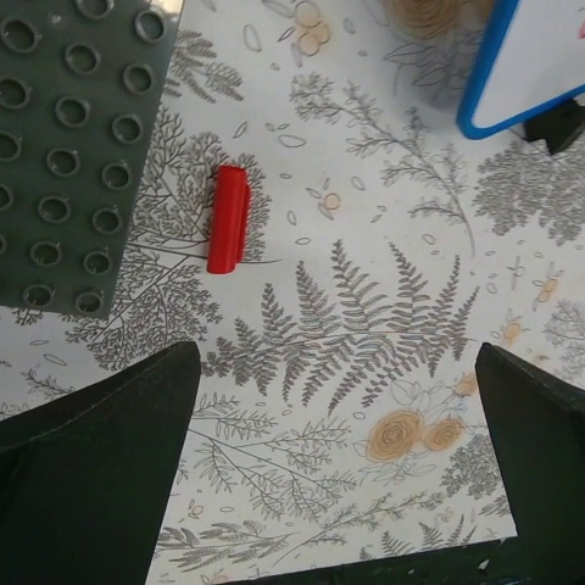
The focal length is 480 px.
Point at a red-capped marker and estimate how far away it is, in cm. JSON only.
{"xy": [232, 194], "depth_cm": 18.0}
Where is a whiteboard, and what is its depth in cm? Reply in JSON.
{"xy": [545, 49], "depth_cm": 16.6}
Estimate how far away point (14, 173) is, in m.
0.151
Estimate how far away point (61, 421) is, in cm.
8.4
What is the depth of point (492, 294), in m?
0.279
